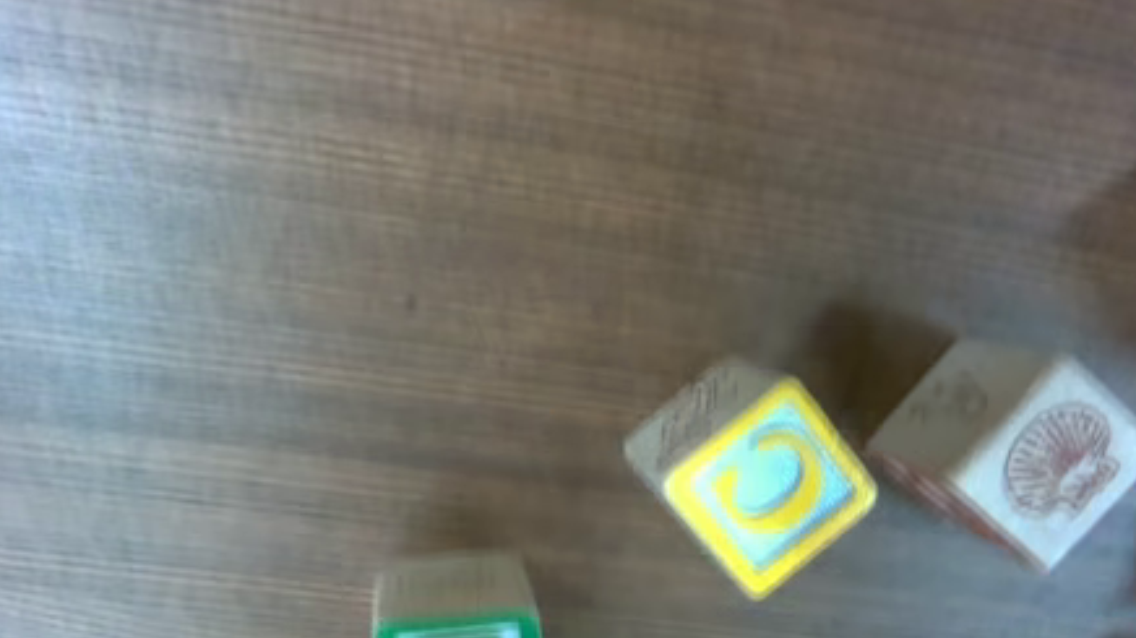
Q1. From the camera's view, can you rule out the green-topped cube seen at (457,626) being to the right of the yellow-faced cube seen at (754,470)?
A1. Yes.

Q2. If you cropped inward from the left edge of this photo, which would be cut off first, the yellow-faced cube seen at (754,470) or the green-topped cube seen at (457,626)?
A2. The green-topped cube.

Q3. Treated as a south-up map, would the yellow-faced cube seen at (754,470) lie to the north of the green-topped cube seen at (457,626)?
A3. No.

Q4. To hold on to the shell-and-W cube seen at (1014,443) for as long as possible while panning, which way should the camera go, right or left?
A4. Right.

